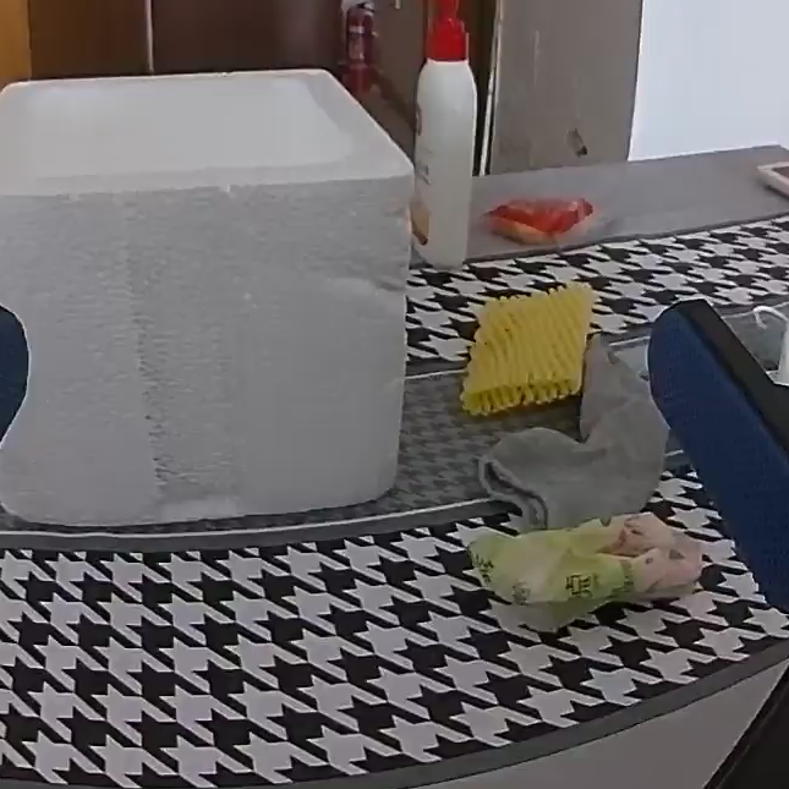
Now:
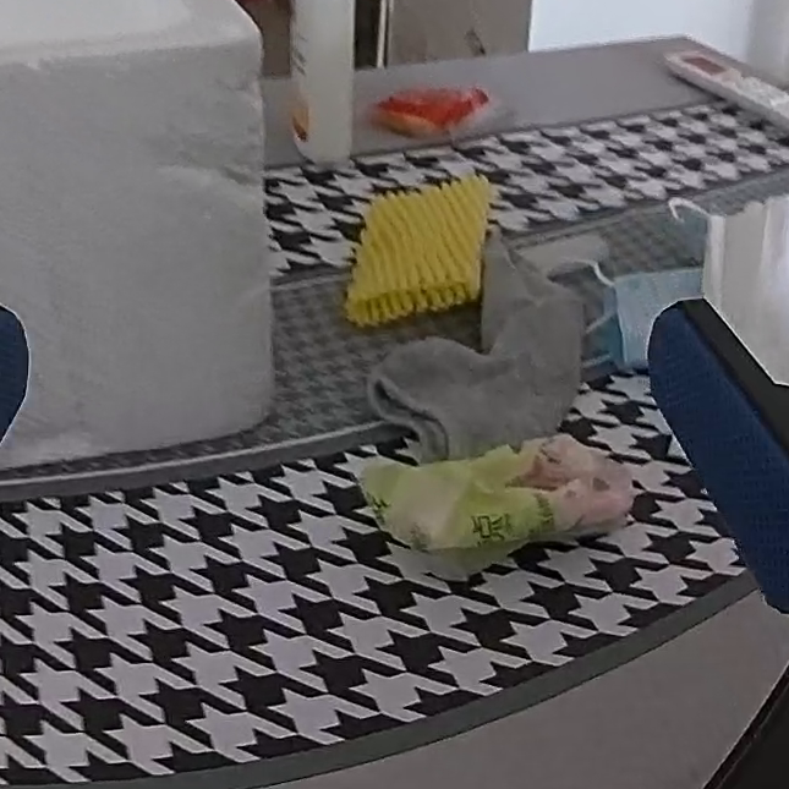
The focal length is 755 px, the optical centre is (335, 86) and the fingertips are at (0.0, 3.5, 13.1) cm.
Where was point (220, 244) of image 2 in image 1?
[368, 343]
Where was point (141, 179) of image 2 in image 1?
[308, 287]
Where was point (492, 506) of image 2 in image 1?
[583, 568]
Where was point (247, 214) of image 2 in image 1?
[393, 319]
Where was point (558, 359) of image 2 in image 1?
[646, 449]
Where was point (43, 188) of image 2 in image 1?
[222, 292]
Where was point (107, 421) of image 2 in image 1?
[251, 488]
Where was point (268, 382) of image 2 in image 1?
[393, 461]
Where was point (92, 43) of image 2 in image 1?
[274, 171]
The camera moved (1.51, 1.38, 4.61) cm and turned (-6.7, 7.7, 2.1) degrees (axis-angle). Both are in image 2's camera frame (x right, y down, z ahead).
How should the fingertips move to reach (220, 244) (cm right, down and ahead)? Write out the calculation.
Same point in image 1: (368, 343)
Lens distortion: too large to triangulate
Depth ~ 23.7 cm
Right of the camera ~ -3.7 cm
Down from the camera ~ 5.1 cm
From the fingertips = (right, down, depth) - fingertips = (-3.7, 5.1, 23.7) - (0.0, 3.5, 13.1) = (-3.7, 1.6, 10.6) cm
If I closed now, would that point be between the fingertips? no
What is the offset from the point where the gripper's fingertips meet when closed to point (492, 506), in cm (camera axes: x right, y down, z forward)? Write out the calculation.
Same point in image 1: (583, 568)
Lens distortion: too large to triangulate
Depth ~ 19.9 cm
Right of the camera ~ 4.7 cm
Down from the camera ~ 12.7 cm
From the fingertips = (right, down, depth) - fingertips = (4.7, 12.7, 19.9) - (0.0, 3.5, 13.1) = (4.7, 9.2, 6.8) cm
If I closed now, would that point be between the fingertips? no
